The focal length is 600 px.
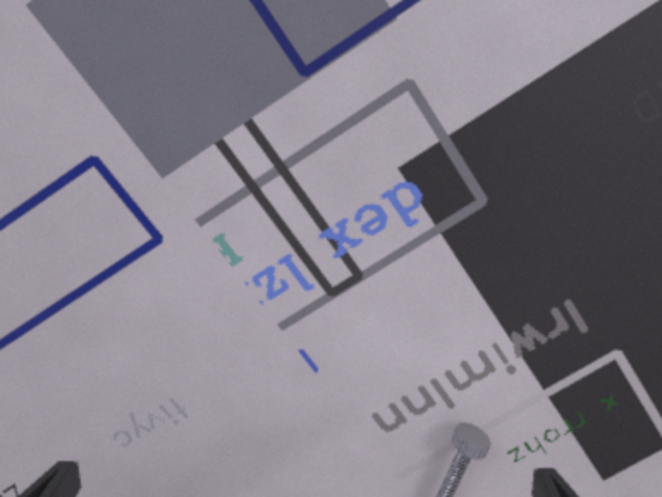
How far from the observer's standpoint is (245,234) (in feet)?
0.47

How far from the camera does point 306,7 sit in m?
0.12

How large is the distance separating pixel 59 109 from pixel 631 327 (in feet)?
0.48

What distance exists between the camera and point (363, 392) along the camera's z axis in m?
0.16

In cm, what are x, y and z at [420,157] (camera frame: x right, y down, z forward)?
(2.1, -2.1, 13.6)

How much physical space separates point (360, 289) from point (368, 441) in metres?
0.04

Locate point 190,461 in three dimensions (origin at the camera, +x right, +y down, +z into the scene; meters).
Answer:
(-0.037, 0.056, 0.167)

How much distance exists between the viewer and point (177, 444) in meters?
0.16

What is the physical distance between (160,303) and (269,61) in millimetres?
64

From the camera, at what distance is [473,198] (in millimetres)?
140

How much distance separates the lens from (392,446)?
16.6 cm

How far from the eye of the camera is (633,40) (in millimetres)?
127

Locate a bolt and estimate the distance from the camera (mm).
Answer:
[468,447], 155 mm

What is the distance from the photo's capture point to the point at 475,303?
151 millimetres
